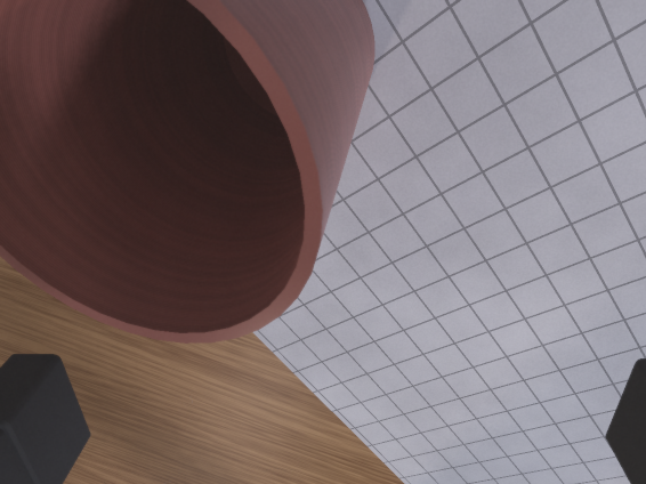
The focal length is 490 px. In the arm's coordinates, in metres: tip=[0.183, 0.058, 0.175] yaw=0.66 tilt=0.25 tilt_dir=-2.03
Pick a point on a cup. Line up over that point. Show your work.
Cup: at (176, 153)
Spot straight below the gripper: (418, 171)
Gap right in the image ≈ -0.065 m
Gap up in the image ≈ 0.020 m
Image right, in the arm's axes = (cos(yaw), sin(yaw)) = (cos(0.66), sin(0.66)) = (0.790, 0.613)
Image up, in the arm's axes = (-sin(yaw), cos(yaw)) = (-0.613, 0.790)
Move = gap right · image right + gap up · image up = -0.065 · (0.790, 0.613) + 0.020 · (-0.613, 0.790) = (-0.064, -0.024) m
New position = tip + move = (0.183, 0.058) + (-0.064, -0.024) = (0.119, 0.034) m
Length of the move = √((-0.064)² + (-0.024)²) = 0.068 m
Lined up already (within 0.02 m)? 0.068 ≥ 0.02, so no
